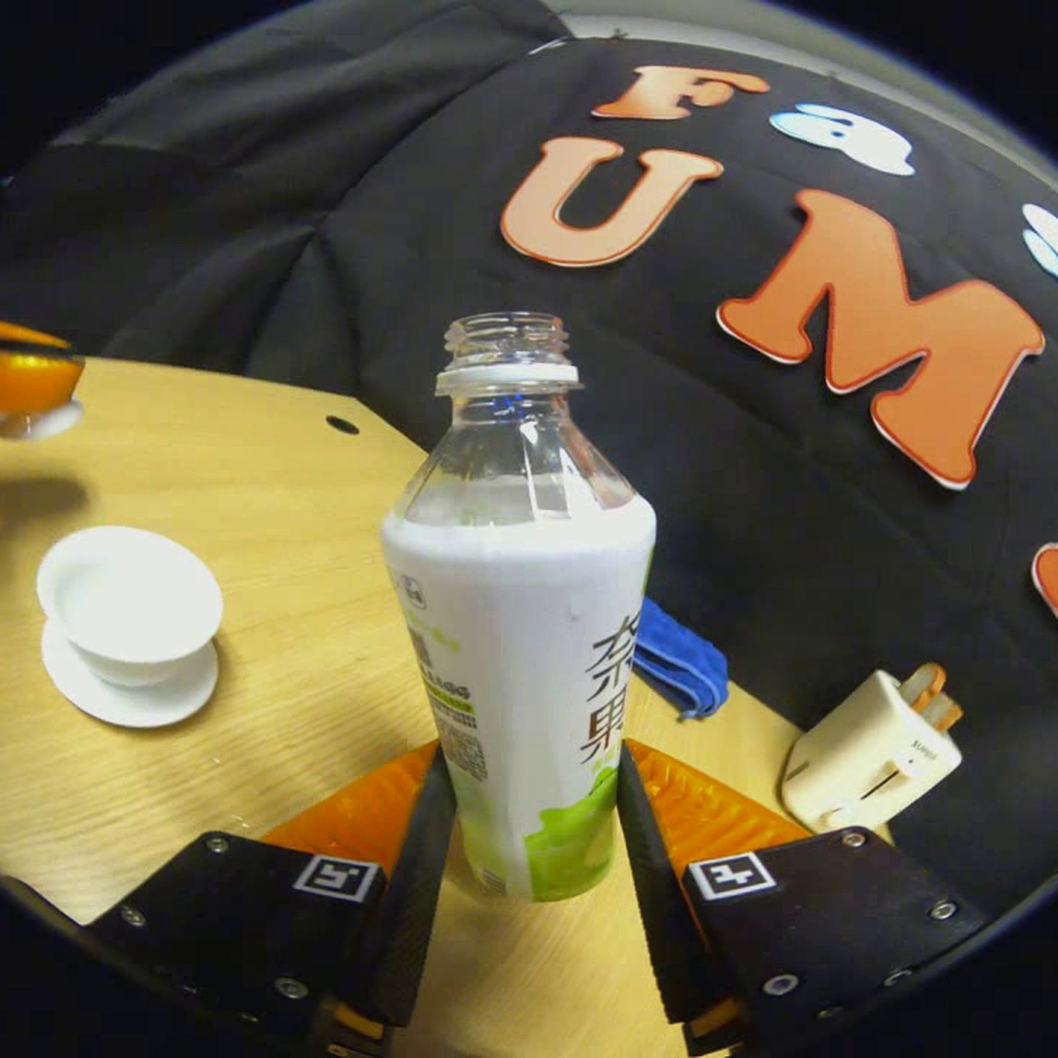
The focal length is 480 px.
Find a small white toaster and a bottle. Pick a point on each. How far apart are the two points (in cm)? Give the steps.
Small white toaster: pixel (875, 750), depth ≈ 29.2 cm
Bottle: pixel (525, 617), depth ≈ 8.1 cm
Gap across the image ≈ 35.9 cm
Depth gap = 29.2 − 8.1 = 21.1 cm
Straight-line distance = √(gap across the image² + depth gap²) = √(35.9² + 21.1²) = 41.6 cm
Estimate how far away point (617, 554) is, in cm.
8.2
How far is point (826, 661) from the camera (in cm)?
48.8
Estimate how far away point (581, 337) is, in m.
0.548
